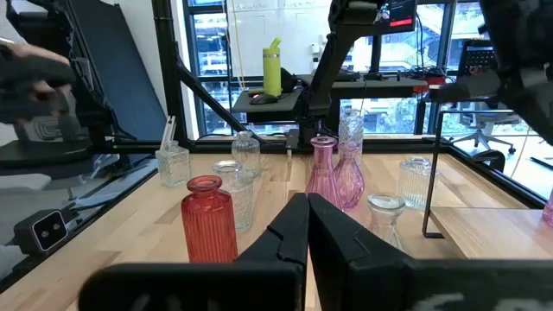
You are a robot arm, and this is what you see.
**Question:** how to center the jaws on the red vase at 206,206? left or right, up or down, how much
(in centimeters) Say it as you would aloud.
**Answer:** nine centimetres to the left, then nine centimetres down

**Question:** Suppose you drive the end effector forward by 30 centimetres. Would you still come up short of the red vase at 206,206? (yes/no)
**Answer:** no

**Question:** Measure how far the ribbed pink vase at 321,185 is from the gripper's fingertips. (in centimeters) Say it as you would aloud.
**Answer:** twenty-eight centimetres

